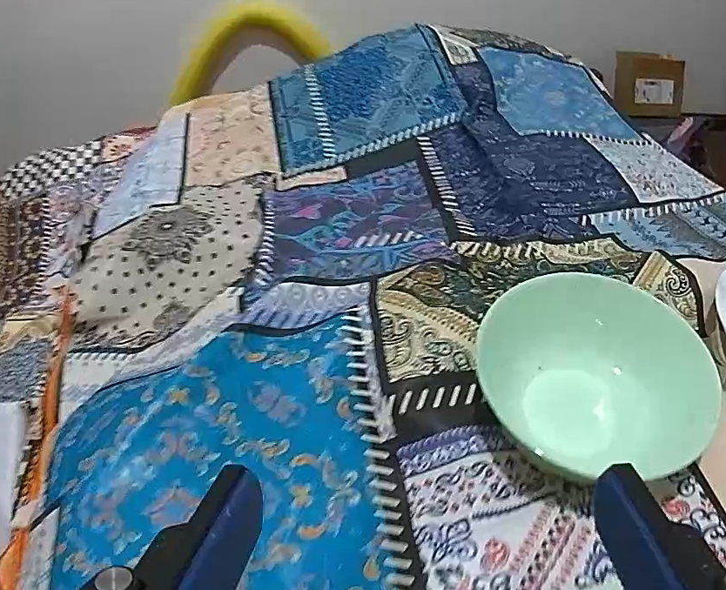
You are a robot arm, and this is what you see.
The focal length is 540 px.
Input: Could you estimate how far pixel <723, 261> is from the camera in centimeters? Roughly is fine.
Output: ~36 cm
Input: How much more remote from the camera is pixel <352, 398> than pixel <660, 526> in centimeters? Roughly is fine.
Output: ~24 cm
Input: Compute the depth of pixel <400, 62> in camera coordinates. I need it in centimeters. Roughly is fine.
Output: ~69 cm
Input: Tell me if pixel <549, 215> is nearer to the camera than 20 cm. Return a boolean.
Output: False
Input: Checking: how far is pixel <386, 452> from pixel <723, 261> in centimeters? Roughly is fine.
Output: ~31 cm
